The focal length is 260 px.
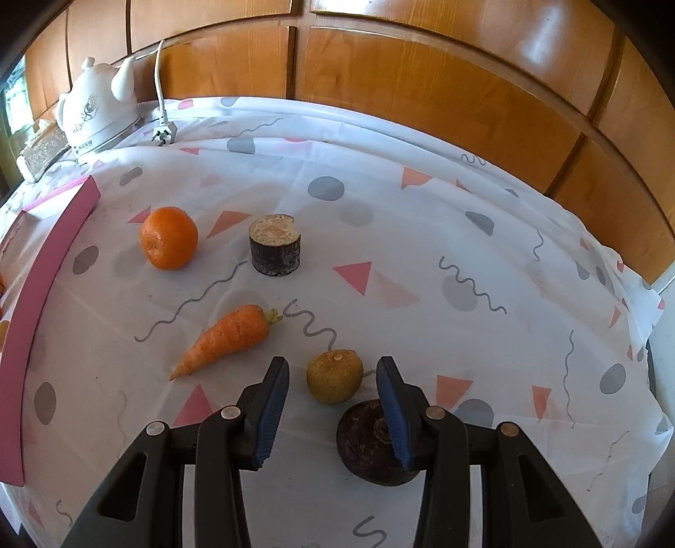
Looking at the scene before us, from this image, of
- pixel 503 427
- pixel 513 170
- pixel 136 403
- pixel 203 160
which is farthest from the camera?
pixel 513 170

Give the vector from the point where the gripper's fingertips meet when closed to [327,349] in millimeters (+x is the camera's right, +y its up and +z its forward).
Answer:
(-3, 6, 9)

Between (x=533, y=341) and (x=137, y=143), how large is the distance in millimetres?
520

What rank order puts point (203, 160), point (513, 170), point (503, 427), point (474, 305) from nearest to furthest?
1. point (503, 427)
2. point (474, 305)
3. point (203, 160)
4. point (513, 170)

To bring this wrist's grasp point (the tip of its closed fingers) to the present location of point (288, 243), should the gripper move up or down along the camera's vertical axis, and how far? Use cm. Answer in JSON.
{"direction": "up", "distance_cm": 6.6}

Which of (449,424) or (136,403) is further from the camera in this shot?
(136,403)

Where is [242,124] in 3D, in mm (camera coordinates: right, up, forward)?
(-113, 217, 265)

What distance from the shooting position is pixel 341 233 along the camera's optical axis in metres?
0.185

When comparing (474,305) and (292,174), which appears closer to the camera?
(474,305)

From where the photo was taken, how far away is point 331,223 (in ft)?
0.619

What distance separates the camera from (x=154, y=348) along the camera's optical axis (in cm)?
12.1

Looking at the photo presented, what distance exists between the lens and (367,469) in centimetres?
9.1

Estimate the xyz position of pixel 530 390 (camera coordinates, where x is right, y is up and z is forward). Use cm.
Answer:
(14.0, -6.8, 13.3)

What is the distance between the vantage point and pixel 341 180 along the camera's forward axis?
209 mm

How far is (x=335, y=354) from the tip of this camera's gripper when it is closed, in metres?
0.013

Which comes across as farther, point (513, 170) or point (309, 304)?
point (513, 170)

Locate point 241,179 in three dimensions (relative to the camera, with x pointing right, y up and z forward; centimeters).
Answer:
(-8.0, 10.1, 20.3)

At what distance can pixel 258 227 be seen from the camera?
15.2cm

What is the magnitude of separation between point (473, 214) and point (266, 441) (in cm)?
22.1

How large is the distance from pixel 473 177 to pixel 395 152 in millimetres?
96

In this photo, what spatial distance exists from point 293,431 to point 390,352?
68mm

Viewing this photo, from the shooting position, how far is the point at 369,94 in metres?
0.249

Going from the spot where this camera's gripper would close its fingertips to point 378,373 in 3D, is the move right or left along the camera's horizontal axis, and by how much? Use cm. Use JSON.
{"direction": "right", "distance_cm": 2.0}

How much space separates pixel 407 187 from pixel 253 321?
0.532ft

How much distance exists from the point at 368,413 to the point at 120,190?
295 millimetres

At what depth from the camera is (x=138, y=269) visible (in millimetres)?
146

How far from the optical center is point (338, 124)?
0.257 m
